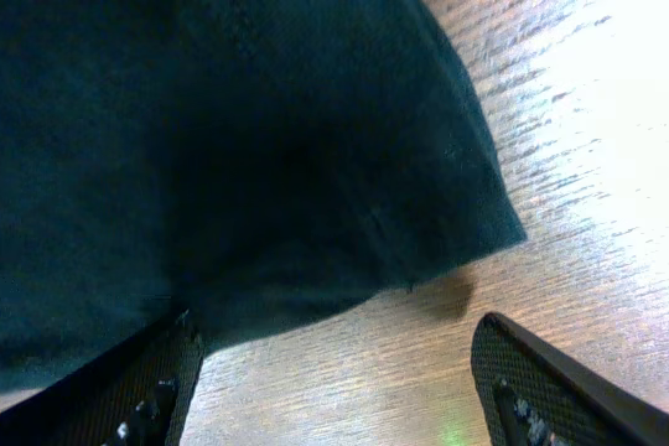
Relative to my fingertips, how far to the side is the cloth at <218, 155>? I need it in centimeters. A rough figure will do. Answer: 2 left
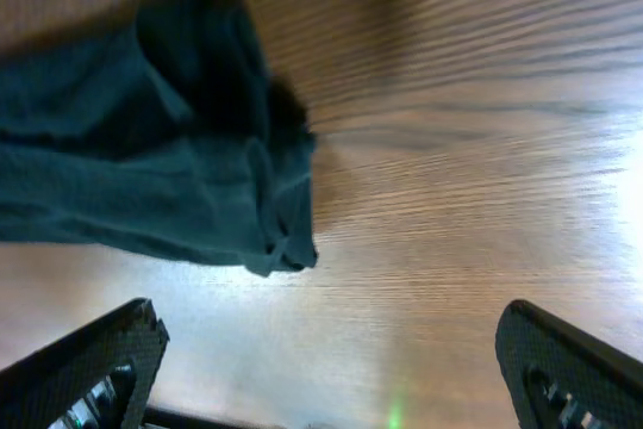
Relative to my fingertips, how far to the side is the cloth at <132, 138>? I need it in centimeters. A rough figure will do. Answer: 10 left
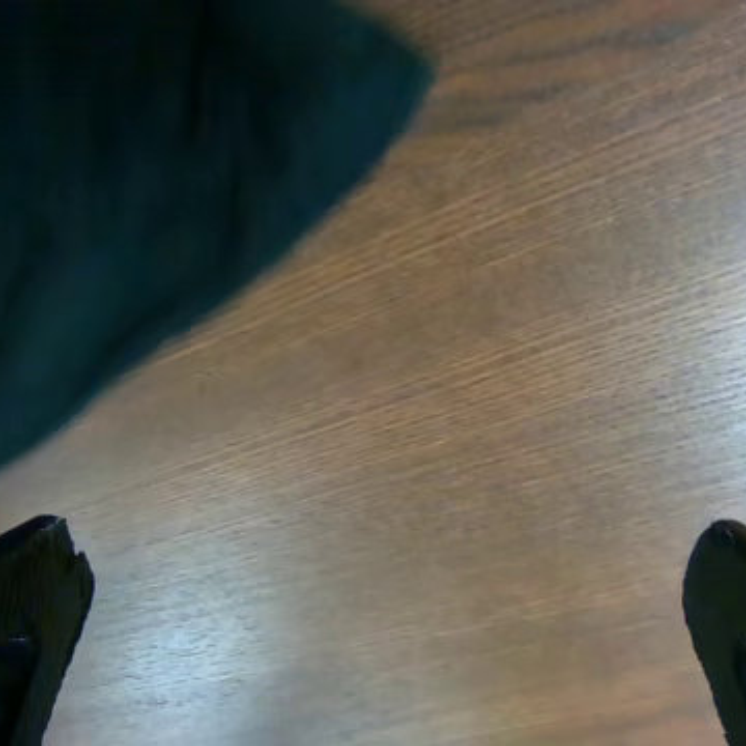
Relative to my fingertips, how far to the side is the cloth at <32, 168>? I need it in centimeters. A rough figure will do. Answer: 12 left
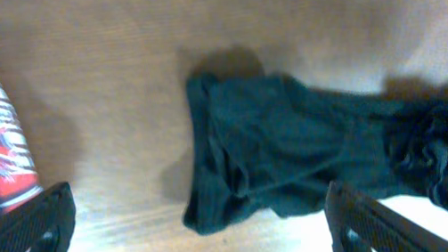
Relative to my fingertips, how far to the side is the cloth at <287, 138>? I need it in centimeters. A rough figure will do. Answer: 8 right
